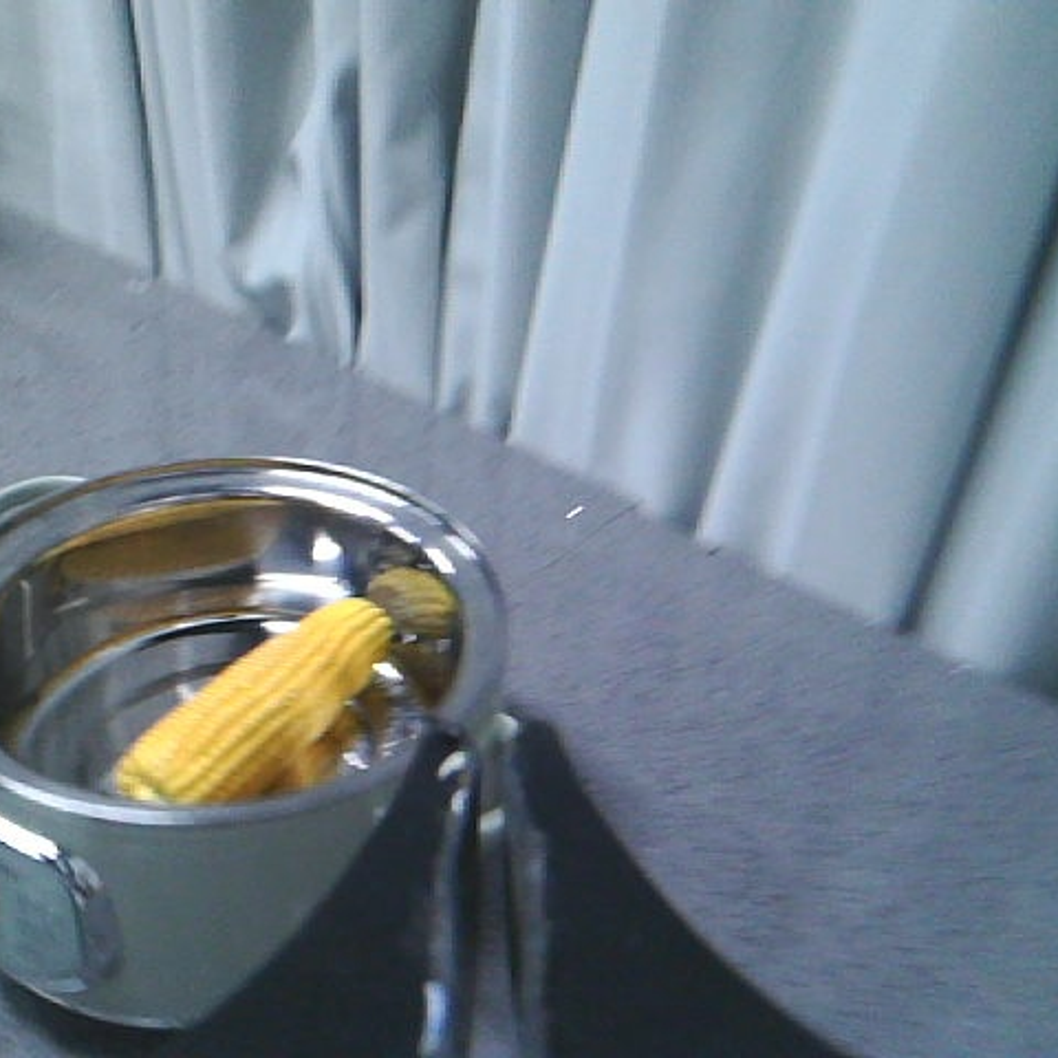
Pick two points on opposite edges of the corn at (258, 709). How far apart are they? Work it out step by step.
Physical span ≈ 4.9 cm
Edges: (226, 668), (295, 756)
Span in the image = √((295 − 226)² + (756 − 668)²) = 112 px
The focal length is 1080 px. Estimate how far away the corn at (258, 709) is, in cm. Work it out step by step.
Distance from the camera = focal length × physical span / span in the image = 1080 × 4.9 / 112 = 47.2 cm
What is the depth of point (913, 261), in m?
0.606
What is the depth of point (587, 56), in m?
0.704
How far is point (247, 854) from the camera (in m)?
0.363
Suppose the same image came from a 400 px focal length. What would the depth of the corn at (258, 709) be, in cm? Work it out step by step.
Distance from the camera = focal length × physical span / span in the image = 400 × 4.9 / 112 = 17.5 cm
